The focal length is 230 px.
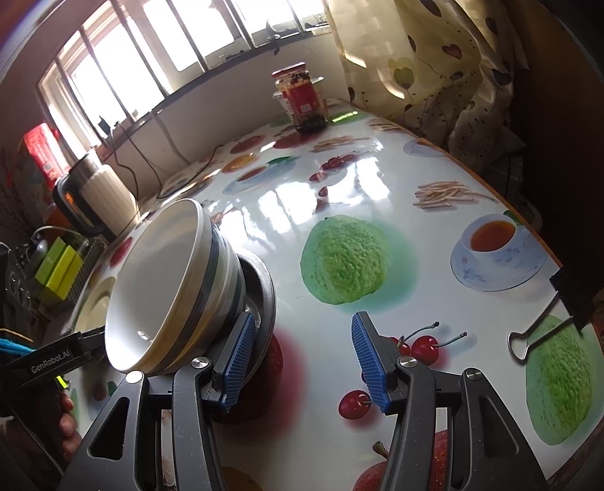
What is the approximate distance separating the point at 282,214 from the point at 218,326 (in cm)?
17.2

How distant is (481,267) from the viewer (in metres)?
0.127

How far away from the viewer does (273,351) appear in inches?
5.95

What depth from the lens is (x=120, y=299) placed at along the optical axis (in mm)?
132

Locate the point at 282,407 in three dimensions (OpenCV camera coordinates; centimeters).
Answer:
(-1.2, 9.4, 12.2)

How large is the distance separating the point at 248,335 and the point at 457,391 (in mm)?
90

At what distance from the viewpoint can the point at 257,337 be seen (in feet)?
0.386

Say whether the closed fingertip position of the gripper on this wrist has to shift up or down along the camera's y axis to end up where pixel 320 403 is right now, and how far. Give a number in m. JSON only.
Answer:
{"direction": "down", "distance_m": 0.051}

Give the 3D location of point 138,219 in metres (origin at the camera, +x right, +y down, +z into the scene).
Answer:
(-0.409, -0.094, 0.472)

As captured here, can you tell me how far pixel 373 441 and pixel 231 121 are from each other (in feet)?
2.307

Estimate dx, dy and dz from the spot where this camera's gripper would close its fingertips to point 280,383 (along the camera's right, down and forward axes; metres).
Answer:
(-0.015, 0.045, 0.005)

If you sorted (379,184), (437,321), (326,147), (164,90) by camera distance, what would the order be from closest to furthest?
1. (437,321)
2. (379,184)
3. (326,147)
4. (164,90)

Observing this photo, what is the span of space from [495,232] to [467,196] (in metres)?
0.047

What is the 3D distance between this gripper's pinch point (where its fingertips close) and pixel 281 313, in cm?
4.3

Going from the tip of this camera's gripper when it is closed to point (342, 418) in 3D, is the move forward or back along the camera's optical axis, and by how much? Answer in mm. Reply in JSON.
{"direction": "back", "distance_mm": 22}

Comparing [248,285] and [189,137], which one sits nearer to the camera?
[248,285]

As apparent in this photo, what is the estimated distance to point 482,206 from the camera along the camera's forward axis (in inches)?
6.10

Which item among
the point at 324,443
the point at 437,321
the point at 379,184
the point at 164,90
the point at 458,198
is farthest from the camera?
the point at 164,90

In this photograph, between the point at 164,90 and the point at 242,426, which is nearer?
the point at 242,426

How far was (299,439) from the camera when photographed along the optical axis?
10.6cm

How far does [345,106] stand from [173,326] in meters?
0.548

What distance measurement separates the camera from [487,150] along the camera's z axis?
0.333 m

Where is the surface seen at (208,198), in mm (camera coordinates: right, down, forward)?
(-154, -97, 356)

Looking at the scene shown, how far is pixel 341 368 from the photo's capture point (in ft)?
0.419

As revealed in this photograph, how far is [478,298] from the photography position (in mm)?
117

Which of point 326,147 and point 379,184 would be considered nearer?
point 379,184

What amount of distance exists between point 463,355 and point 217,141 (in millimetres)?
705
